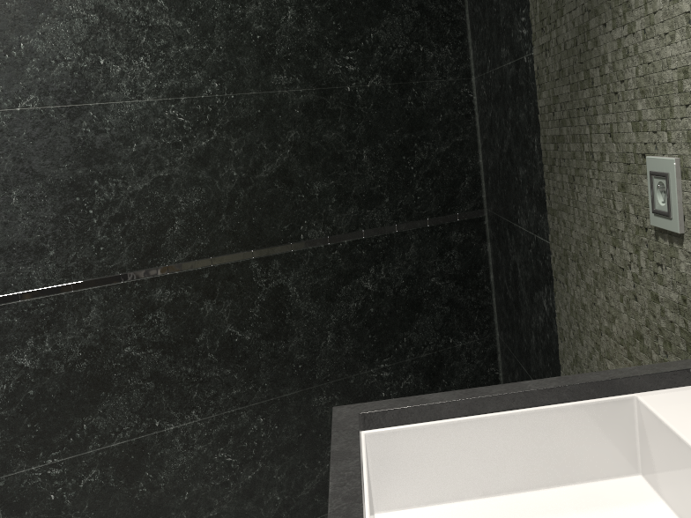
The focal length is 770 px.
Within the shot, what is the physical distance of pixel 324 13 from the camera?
2.81m

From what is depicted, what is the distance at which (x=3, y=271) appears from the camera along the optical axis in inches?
96.1

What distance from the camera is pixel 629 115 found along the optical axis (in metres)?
1.43

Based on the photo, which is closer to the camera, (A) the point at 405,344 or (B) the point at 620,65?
(B) the point at 620,65

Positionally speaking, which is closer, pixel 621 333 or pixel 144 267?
pixel 621 333

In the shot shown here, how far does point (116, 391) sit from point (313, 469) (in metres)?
0.80

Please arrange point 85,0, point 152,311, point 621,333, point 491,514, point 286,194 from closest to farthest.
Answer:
point 491,514 < point 621,333 < point 85,0 < point 152,311 < point 286,194

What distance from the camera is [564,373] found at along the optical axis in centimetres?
222

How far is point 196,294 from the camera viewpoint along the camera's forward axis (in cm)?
271

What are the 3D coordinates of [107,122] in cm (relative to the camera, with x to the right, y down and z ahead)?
(-75, -44, 253)

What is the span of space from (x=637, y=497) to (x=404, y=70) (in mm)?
2198

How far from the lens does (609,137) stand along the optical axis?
5.17 ft

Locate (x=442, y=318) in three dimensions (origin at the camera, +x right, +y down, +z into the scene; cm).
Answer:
(40, 25, 317)

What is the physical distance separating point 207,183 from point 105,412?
0.82 meters

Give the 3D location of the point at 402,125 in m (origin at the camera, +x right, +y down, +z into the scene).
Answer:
(0.22, -0.53, 3.00)

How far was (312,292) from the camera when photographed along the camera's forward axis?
9.51 ft

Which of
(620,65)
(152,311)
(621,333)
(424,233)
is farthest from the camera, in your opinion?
(424,233)

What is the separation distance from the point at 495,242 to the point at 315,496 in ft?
3.96

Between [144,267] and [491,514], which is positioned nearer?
[491,514]

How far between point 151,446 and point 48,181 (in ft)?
3.06

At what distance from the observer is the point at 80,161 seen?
2.50m

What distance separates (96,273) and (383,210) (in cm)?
106

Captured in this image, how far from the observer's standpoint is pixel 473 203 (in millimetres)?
3191
